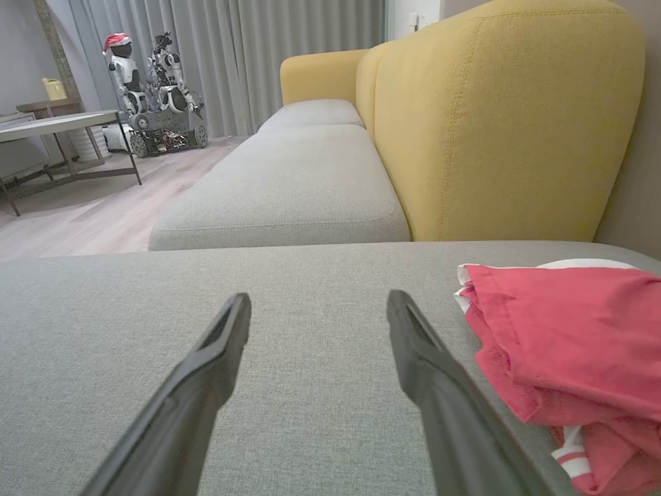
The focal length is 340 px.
[request] Given the surface at 116,151 and the surface at 421,73, return the one closer to the camera.
[reply] The surface at 421,73
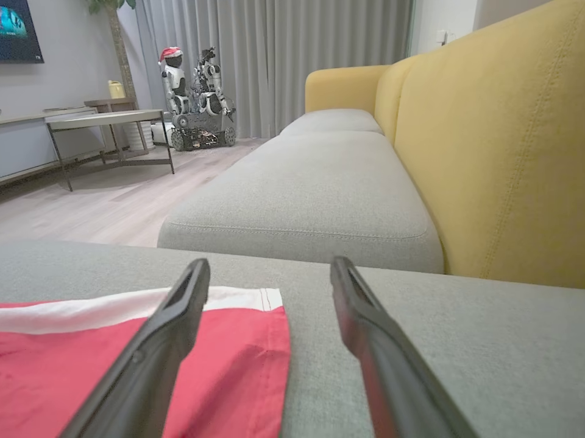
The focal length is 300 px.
[request] Given the surface at 236,50 and the surface at 191,405, return the one closer to the camera.
[reply] The surface at 191,405
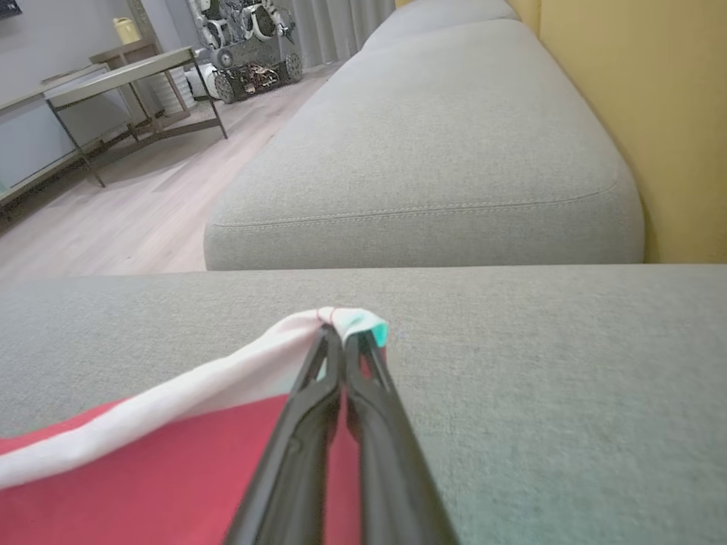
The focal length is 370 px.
[request] Given the surface at 450,453 and the surface at 87,147, return the one closer to the camera.
[reply] The surface at 450,453
